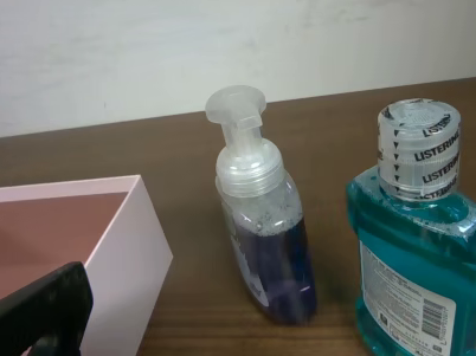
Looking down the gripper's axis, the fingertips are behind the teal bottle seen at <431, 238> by 54 millimetres.
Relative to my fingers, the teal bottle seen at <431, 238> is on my right.
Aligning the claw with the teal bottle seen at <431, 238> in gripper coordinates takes 64 millimetres right and 29 millimetres down.
